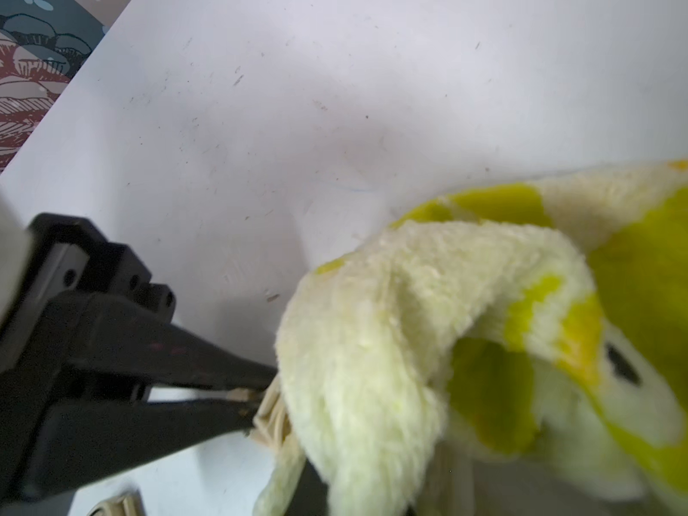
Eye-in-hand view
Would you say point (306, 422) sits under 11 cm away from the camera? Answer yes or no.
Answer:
Yes.
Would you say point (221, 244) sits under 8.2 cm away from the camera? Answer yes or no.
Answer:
No.
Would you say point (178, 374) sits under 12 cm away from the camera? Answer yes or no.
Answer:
Yes.
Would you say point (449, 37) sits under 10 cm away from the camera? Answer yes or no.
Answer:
No.
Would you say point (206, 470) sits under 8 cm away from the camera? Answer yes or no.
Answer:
No.
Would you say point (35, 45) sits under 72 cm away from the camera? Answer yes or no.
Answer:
Yes.
